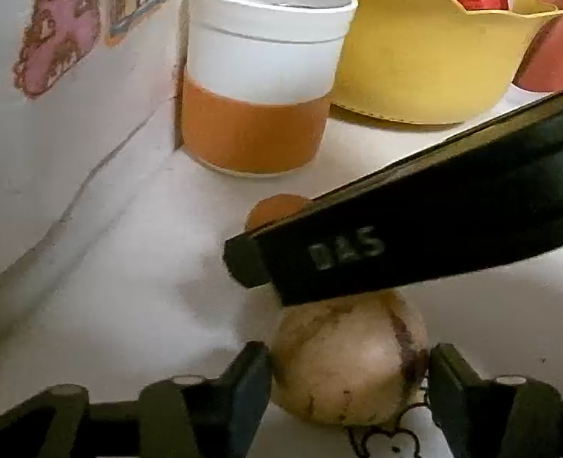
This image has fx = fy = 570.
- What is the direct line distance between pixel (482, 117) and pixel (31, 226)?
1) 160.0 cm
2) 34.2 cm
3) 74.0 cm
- 2) 34.2 cm
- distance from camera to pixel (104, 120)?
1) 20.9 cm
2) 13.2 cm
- 1) 20.9 cm
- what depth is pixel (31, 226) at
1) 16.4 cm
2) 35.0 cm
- 1) 16.4 cm
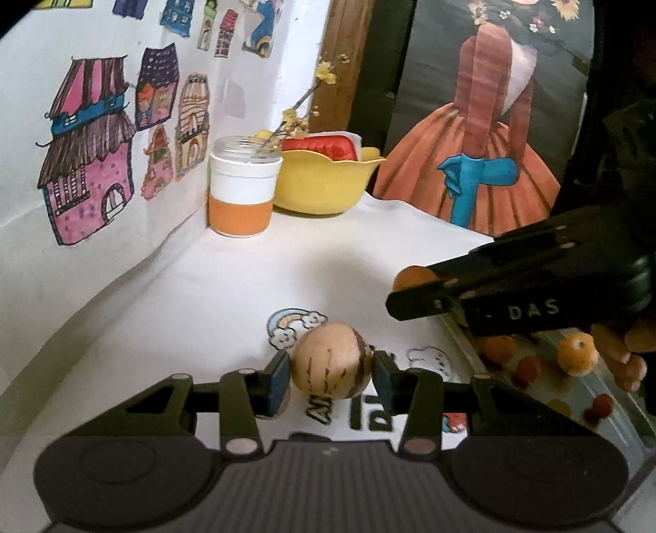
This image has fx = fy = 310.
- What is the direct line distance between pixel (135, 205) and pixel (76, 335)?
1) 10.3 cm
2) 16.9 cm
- 1) 10.3 cm
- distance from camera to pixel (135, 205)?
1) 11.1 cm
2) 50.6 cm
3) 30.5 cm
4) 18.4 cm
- 4) 18.4 cm
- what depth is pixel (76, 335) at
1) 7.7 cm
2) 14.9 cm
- 2) 14.9 cm
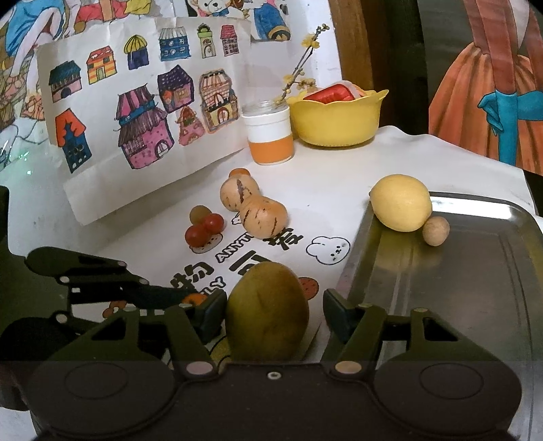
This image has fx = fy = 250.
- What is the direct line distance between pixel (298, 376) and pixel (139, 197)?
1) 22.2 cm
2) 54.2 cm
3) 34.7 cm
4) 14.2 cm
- 3) 34.7 cm
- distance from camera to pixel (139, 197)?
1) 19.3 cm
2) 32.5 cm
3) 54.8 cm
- 2) 32.5 cm
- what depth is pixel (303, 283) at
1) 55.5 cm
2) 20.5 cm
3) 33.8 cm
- 2) 20.5 cm
